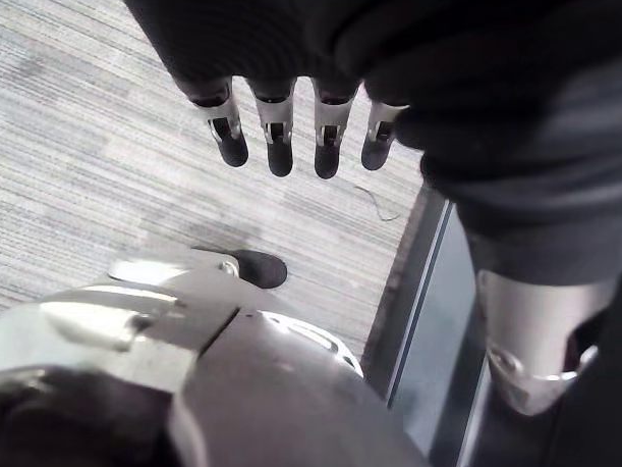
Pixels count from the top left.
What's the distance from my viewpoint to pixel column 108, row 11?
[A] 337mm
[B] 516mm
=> B
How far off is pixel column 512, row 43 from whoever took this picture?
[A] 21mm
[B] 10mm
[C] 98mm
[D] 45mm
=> D
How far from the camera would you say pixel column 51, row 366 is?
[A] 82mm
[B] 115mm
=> A
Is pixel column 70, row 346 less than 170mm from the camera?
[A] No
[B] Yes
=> B
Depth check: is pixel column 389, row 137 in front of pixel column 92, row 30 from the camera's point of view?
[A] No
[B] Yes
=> B
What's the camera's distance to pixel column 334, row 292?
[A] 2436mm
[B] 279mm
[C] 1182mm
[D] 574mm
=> D
